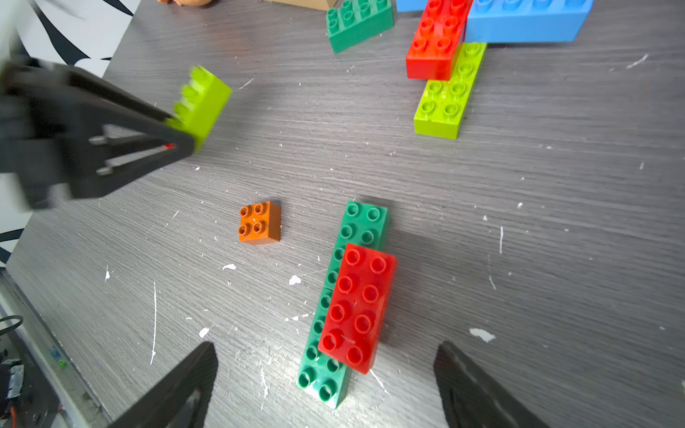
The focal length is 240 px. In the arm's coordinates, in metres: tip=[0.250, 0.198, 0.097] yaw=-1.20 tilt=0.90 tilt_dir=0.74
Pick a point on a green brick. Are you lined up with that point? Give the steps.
Green brick: pixel (441, 109)
Going straight down, the gripper lands at: (367, 339)
Offset right in the image ~ 0.059 m
Offset up in the image ~ 0.142 m
Image right, in the arm's axes = (cos(yaw), sin(yaw)) = (cos(-1.20), sin(-1.20)) = (0.362, -0.932)
Image up, in the arm's axes = (-sin(yaw), cos(yaw)) = (0.932, 0.362)
Move = offset right * image right + offset up * image up = 0.059 * (0.362, -0.932) + 0.142 * (0.932, 0.362) = (0.154, -0.004) m
Goal = tip + move = (0.250, 0.198) + (0.154, -0.004) = (0.404, 0.194) m
Length of the move = sqrt(0.154**2 + (-0.004)**2) = 0.154 m
Lined up (within 0.02 m)? 0.154 >= 0.02, so no
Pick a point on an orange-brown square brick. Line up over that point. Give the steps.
Orange-brown square brick: pixel (260, 216)
Going straight down, the gripper lands at: (367, 339)
Offset right in the image ~ -0.098 m
Offset up in the image ~ 0.088 m
Image right, in the arm's axes = (cos(yaw), sin(yaw)) = (cos(-1.20), sin(-1.20)) = (0.362, -0.932)
Image up, in the arm's axes = (-sin(yaw), cos(yaw)) = (0.932, 0.362)
Move = offset right * image right + offset up * image up = -0.098 * (0.362, -0.932) + 0.088 * (0.932, 0.362) = (0.047, 0.123) m
Goal = tip + move = (0.250, 0.198) + (0.047, 0.123) = (0.297, 0.321) m
Length of the move = sqrt(0.047**2 + 0.123**2) = 0.132 m
Lined up already (within 0.02 m)? 0.132 >= 0.02, so no
